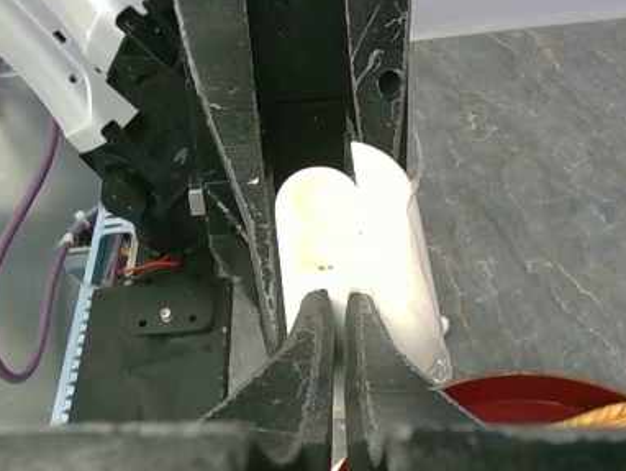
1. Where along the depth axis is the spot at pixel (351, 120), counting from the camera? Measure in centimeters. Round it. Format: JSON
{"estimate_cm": 20}
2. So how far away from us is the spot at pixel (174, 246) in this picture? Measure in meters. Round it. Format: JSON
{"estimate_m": 0.53}
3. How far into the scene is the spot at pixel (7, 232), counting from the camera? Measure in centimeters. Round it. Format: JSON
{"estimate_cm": 44}
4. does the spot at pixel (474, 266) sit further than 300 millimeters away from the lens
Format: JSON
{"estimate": true}
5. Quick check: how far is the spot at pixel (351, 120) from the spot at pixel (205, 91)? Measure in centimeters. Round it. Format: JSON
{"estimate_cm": 5}
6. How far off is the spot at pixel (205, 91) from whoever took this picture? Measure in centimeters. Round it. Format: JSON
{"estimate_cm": 19}
